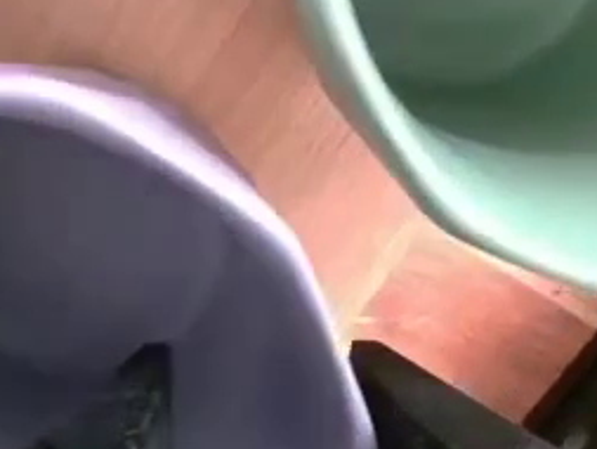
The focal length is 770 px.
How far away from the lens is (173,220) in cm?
15.8

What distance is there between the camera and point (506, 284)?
0.242m

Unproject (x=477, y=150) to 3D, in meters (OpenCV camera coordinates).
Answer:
(0.026, -0.011, 0.118)

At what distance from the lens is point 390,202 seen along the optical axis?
0.180 meters

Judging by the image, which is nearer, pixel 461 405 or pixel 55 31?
pixel 461 405

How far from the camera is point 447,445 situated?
0.076m

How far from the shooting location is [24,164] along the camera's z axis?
0.151 m

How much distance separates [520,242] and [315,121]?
9.7 centimetres

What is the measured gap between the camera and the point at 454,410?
8.4 centimetres

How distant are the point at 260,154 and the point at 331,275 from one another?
0.110 feet

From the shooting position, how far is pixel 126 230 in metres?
0.157

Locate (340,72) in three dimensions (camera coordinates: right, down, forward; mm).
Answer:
(4, -15, 76)

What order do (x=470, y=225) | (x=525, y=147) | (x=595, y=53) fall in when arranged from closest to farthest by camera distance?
(x=470, y=225) < (x=525, y=147) < (x=595, y=53)

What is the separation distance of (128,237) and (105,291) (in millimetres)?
13

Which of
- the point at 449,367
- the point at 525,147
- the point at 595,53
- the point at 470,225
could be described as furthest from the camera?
the point at 449,367

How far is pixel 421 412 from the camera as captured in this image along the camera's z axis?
8.3cm

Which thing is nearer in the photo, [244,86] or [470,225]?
[470,225]

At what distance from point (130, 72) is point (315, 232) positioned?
0.182 ft

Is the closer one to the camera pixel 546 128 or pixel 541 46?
pixel 546 128

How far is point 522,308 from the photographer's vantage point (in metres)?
0.245

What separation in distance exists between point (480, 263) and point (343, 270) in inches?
2.77

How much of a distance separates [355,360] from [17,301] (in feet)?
0.291

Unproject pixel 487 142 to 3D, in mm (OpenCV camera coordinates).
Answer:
(30, -13, 128)
